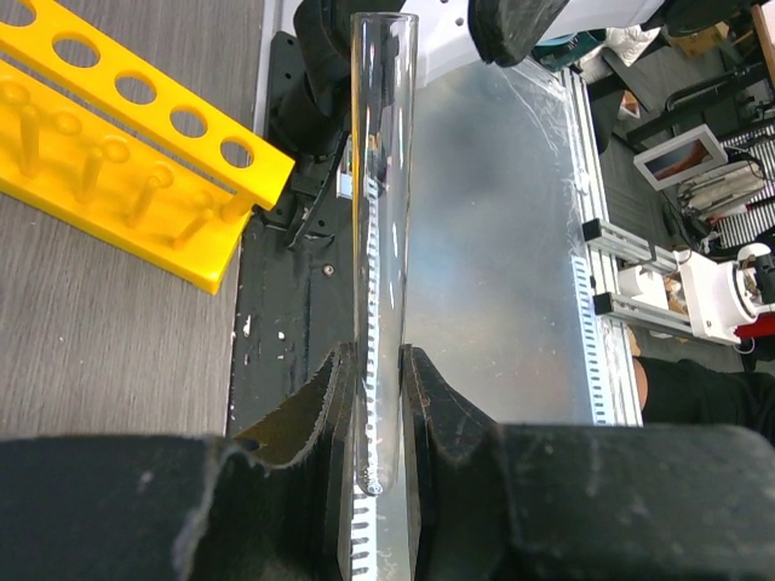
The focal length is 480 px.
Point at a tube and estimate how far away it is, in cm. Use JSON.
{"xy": [383, 36], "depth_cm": 10.7}
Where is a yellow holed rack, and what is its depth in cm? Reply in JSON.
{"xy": [68, 162], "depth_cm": 30.4}
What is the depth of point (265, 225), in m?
0.397
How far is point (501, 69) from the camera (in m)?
0.690
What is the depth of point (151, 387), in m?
0.314
